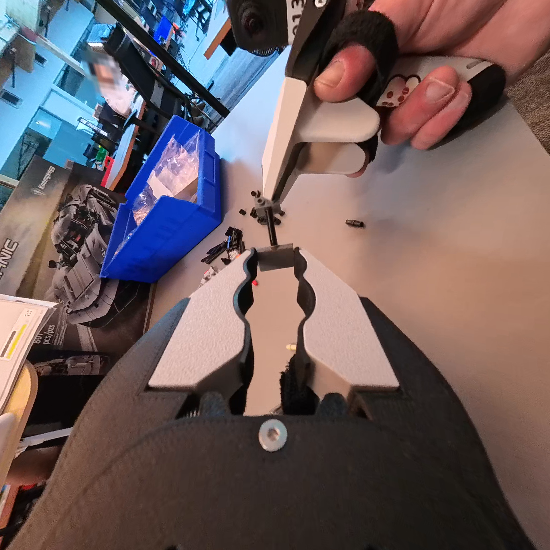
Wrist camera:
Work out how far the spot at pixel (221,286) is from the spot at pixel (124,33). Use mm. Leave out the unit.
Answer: 2708
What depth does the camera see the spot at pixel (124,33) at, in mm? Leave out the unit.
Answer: 1749
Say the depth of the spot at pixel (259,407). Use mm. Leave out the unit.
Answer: 229
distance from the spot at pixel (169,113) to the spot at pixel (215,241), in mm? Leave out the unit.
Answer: 2227
